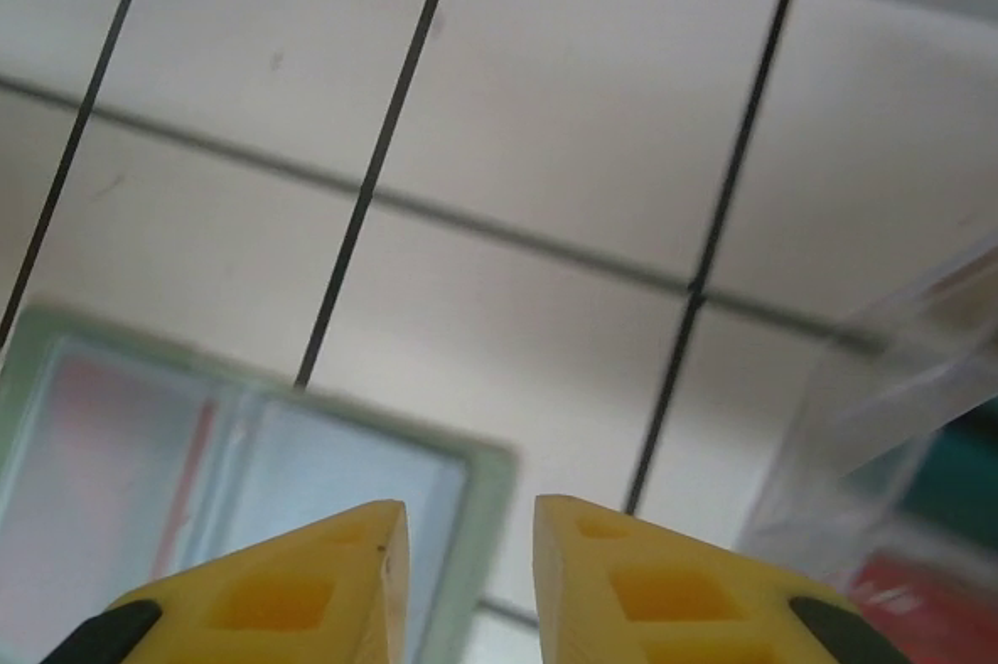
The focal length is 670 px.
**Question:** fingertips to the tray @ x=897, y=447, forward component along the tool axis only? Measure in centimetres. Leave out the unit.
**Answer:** 4.1

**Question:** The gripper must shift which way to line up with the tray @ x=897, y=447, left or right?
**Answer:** right

